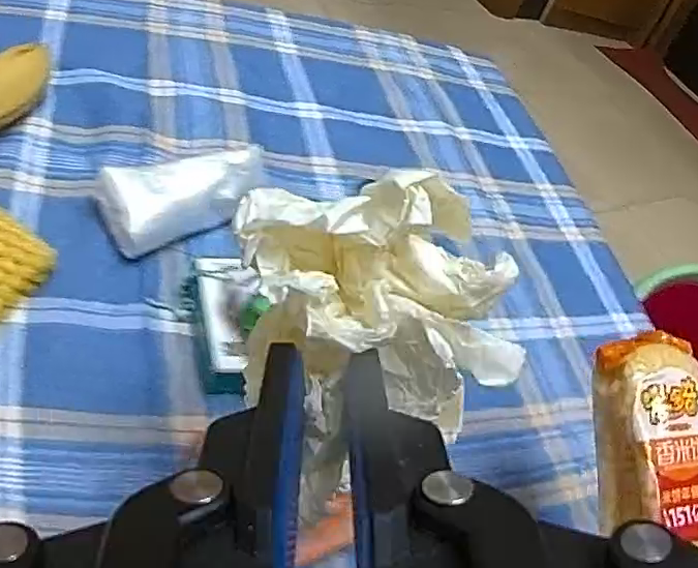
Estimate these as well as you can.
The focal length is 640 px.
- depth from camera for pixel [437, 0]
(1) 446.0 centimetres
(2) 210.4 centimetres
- 2
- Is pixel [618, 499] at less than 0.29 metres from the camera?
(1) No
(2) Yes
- 2
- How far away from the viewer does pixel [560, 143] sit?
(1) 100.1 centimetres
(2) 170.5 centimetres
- 2
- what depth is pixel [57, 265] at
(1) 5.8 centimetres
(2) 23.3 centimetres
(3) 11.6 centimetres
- 2
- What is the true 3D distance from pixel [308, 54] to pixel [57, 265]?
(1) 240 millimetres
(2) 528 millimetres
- 1
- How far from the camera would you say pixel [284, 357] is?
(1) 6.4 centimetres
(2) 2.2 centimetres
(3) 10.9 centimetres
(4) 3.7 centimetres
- 3
